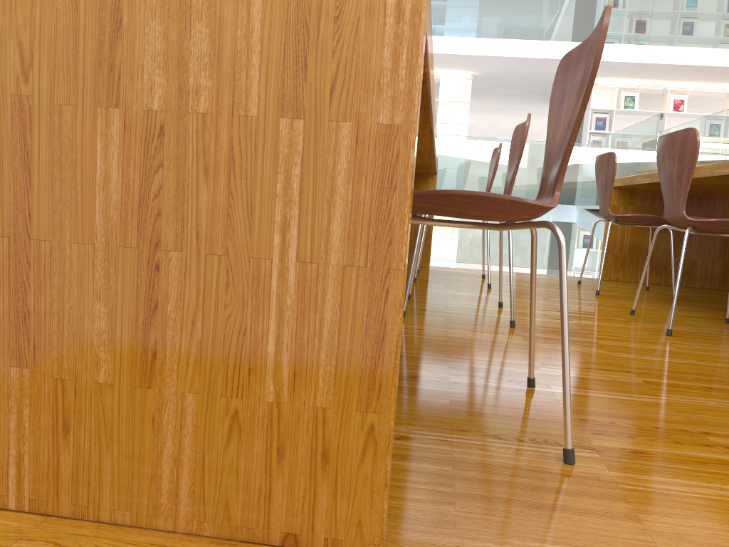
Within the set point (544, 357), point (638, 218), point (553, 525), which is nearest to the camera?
point (553, 525)

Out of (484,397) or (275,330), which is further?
(484,397)

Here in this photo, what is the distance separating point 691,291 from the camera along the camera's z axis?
11.6ft

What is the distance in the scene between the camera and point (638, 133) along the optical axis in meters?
5.84

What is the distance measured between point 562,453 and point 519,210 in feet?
1.29

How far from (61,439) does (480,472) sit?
556 mm

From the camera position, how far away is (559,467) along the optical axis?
951 mm

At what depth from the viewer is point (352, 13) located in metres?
0.61

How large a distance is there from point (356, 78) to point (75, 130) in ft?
0.98

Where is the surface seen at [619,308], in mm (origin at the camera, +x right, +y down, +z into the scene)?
(1083, 146, 2679)

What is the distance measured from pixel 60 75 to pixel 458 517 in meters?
0.67

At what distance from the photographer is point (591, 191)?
381 cm

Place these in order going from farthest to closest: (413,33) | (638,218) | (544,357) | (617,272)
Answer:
1. (617,272)
2. (638,218)
3. (544,357)
4. (413,33)

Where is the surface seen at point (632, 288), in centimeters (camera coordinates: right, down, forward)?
(148, 8, 349)

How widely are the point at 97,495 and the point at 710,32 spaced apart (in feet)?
30.2

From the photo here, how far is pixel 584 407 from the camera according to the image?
1256 millimetres

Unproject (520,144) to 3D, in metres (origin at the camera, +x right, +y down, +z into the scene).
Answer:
(0.54, -0.45, 2.20)

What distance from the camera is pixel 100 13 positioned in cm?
64

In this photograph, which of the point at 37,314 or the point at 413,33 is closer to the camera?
the point at 413,33

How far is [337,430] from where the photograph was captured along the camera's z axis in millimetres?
659

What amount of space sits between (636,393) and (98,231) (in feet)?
3.85

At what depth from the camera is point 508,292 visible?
2.93 meters

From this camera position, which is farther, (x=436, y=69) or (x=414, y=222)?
(x=436, y=69)
